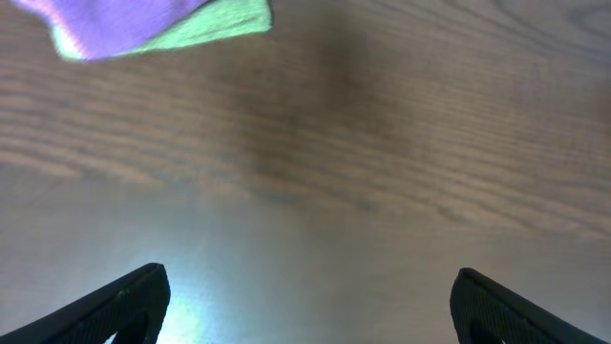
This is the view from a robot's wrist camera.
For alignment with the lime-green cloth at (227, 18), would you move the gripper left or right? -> left
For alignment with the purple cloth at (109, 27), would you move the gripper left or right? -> left
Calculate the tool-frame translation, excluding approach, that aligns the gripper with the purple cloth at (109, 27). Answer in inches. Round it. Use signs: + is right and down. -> -5, -3
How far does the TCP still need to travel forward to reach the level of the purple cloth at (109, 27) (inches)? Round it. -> 5
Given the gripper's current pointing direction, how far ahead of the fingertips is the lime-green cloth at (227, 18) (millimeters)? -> 207
